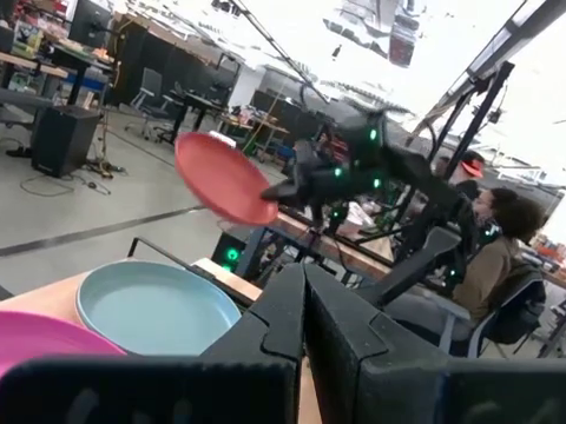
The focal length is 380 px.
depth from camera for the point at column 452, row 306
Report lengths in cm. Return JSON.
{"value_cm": 197.2}
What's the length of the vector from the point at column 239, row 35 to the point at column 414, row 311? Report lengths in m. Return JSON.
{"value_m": 4.459}
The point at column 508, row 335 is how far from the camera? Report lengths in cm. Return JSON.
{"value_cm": 197.0}
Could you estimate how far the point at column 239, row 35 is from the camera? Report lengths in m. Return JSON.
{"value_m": 5.162}
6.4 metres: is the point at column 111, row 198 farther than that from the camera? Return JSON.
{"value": false}
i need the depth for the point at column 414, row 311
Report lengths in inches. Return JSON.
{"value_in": 80.9}
